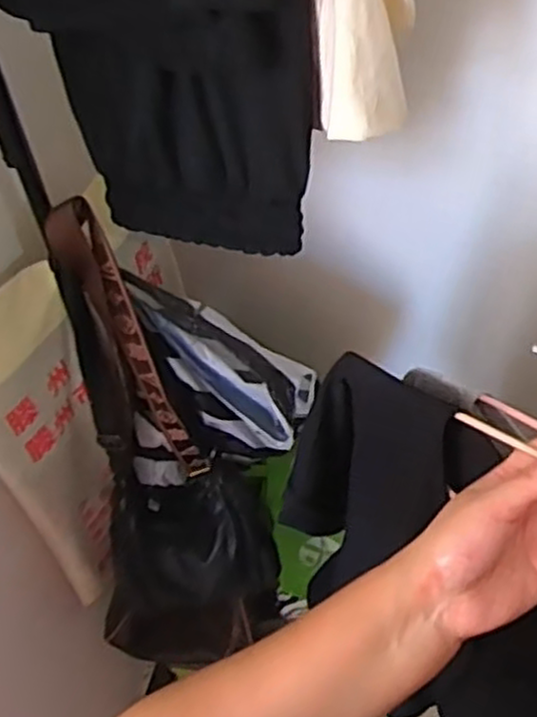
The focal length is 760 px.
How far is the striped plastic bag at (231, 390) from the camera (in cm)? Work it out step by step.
Opposite edges: (144, 280), (145, 485)
True span ≈ 24.7 cm
Apparent span = √((145 − 144)² + (485 − 280)²) = 205 px
Depth = focal length × true span / apparent span = 760 × 24.7 / 205 = 91.6 cm
